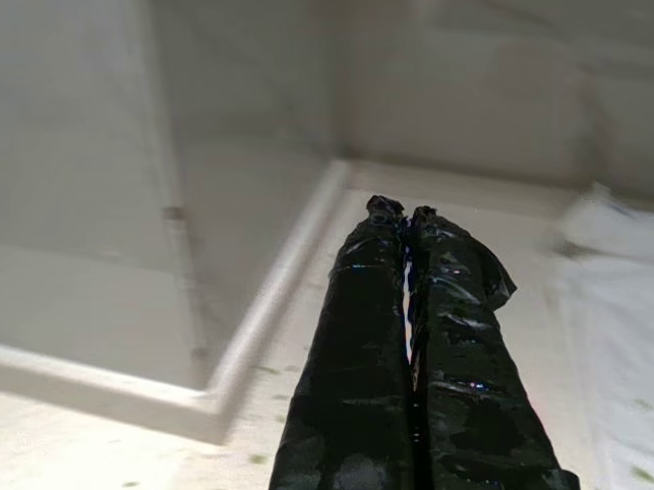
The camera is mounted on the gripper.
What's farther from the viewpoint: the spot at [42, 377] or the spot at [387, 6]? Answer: spot at [387, 6]
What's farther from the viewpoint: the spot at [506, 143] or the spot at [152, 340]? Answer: spot at [506, 143]
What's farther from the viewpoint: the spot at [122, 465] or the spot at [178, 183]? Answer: spot at [122, 465]
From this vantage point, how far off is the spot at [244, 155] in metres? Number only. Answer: 0.504
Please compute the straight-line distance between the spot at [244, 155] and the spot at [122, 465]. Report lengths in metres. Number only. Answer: 0.252
